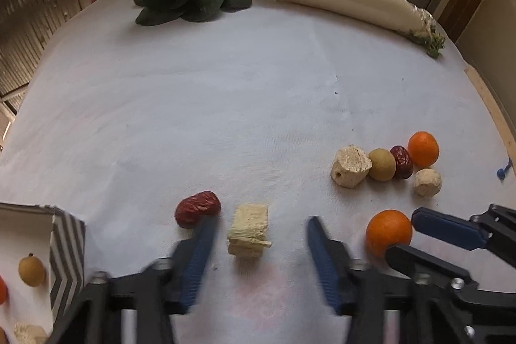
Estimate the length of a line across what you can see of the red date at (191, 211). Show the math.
Physical span ≈ 2.8 cm
Endpoints: (175, 220), (217, 197)
Span in the image = √((217 - 175)² + (220 - 197)²) = 48 px
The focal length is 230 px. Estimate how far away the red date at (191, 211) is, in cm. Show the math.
Distance from the camera = focal length × physical span / span in the image = 230 × 2.8 / 48 = 13.4 cm
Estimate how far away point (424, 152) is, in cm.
15.4
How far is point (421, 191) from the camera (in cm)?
14.9
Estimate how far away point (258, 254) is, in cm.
11.3
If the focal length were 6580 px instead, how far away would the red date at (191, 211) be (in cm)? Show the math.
Distance from the camera = focal length × physical span / span in the image = 6580 × 2.8 / 48 = 383.8 cm
